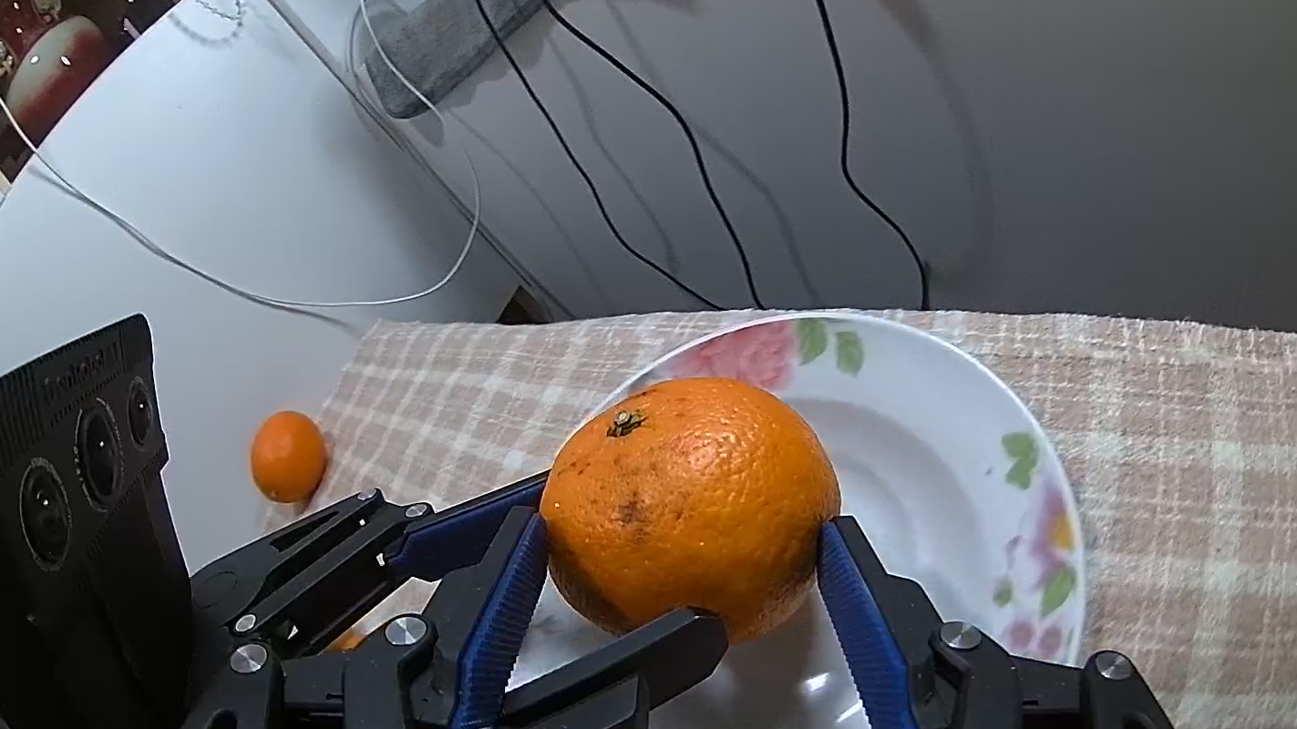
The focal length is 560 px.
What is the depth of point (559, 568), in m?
0.118
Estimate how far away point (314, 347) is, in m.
0.446
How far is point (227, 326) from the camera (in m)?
0.372
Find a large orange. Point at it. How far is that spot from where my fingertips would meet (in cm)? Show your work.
Where the fingertips would meet: at (681, 535), depth: about 12.9 cm
Large orange: at (695, 494), depth: about 10.8 cm
Ahead = object depth - fingertip depth = 10.8 - 12.9 = -2.1 cm
Right of the fingertips: about 0.3 cm
Down from the fingertips: about -1.4 cm
Total distance = sqrt(ahead^2 + right^2 + down^2) = sqrt((-2.1)^2 + 0.3^2 + (-1.4)^2) = 2.5 cm
